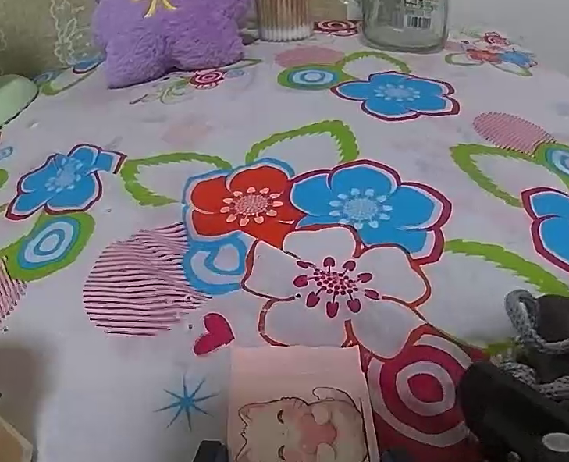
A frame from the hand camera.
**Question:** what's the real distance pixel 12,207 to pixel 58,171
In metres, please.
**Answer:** 0.038 metres.

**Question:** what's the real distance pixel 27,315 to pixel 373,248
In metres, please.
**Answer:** 0.144 metres.

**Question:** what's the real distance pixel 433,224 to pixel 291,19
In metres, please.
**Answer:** 0.311 metres.

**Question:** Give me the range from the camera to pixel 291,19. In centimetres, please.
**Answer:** 42.8 centimetres.

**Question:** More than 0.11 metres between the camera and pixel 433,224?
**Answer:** Yes.

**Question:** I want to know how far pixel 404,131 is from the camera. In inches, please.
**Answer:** 10.5 inches.

